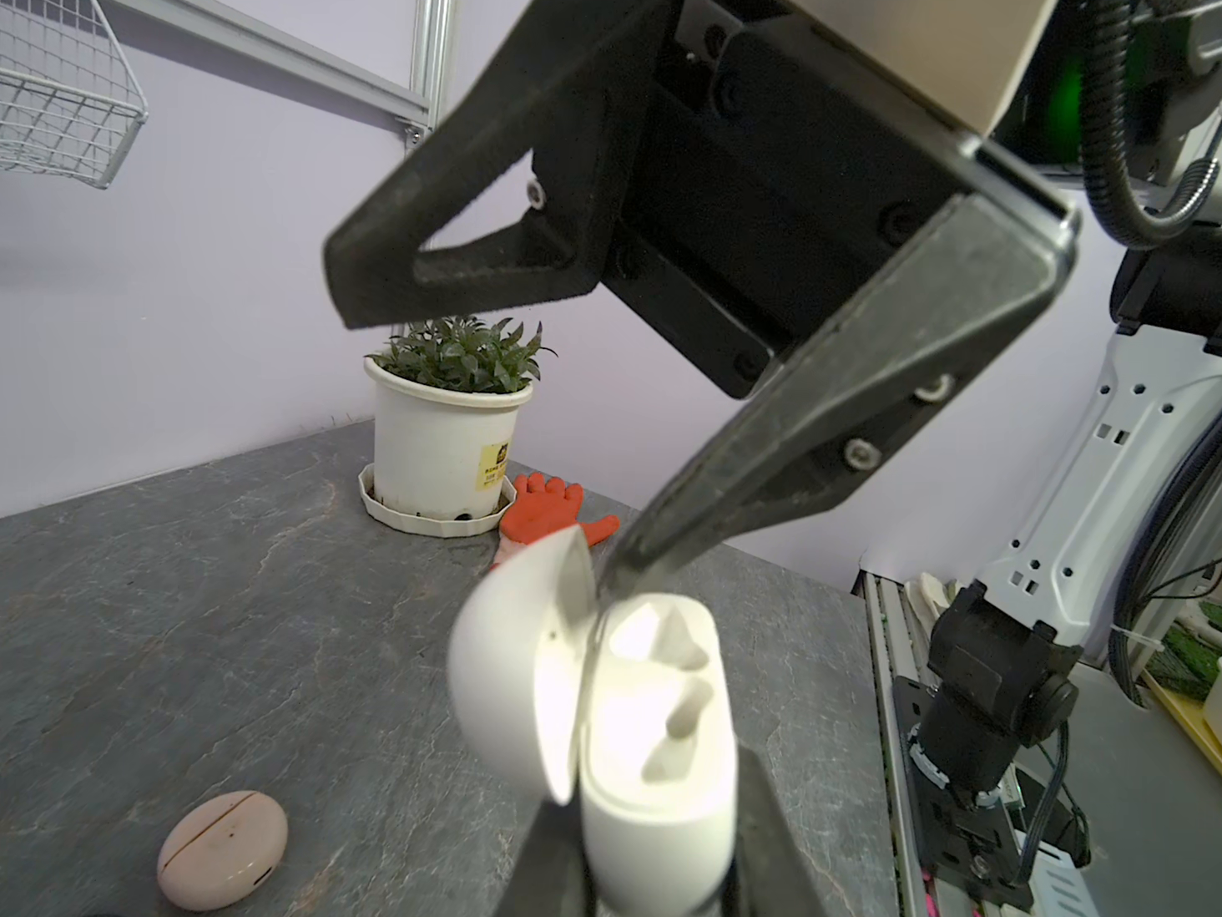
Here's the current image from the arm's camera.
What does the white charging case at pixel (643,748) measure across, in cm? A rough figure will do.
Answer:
roughly 3 cm
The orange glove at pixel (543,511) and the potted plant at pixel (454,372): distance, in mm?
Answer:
About 177 mm apart.
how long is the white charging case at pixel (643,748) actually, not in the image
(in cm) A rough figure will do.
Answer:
It measures roughly 5 cm.
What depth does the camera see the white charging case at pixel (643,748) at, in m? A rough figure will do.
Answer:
Looks like 0.07 m.
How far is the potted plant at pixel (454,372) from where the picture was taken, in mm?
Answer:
Depth: 539 mm.
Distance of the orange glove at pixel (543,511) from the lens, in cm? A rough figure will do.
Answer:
It's 64 cm away.
